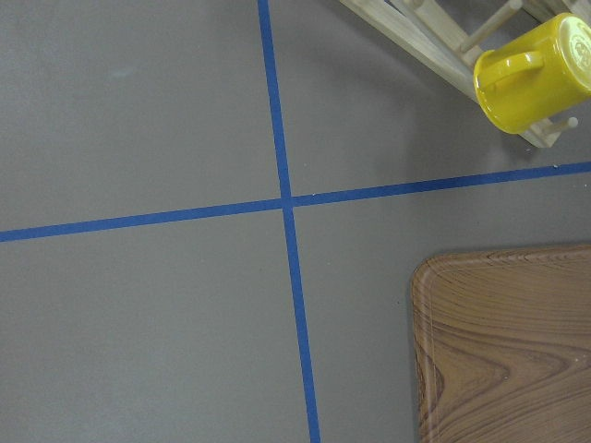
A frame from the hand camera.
Measured from the camera, the spot at pixel (335, 223) is 41.6 cm away.
In this image, the depth of the spot at pixel (179, 364) is roughly 41.9 cm.
The camera depth at the spot at pixel (24, 193) is 41.2 cm.
